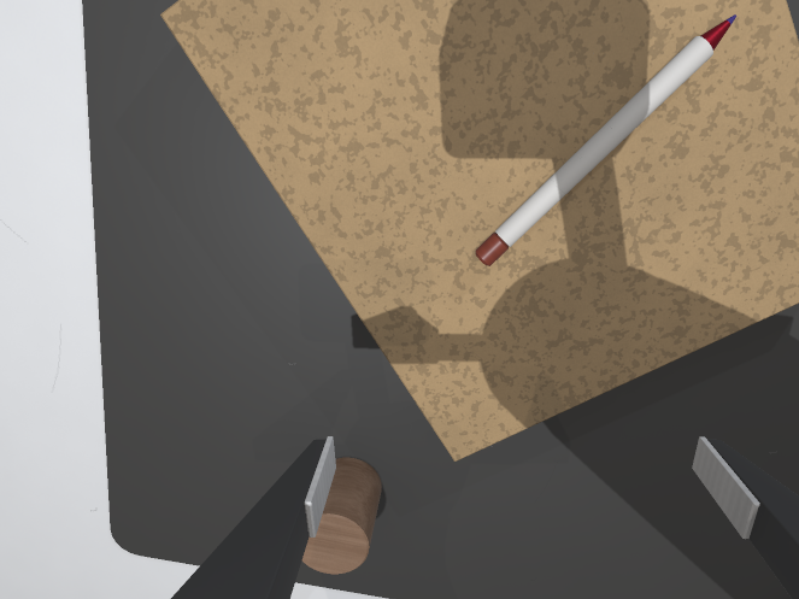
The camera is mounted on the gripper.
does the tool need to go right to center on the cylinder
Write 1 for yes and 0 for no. 0
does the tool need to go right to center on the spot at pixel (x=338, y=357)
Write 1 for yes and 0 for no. 0
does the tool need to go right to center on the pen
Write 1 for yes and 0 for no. 1
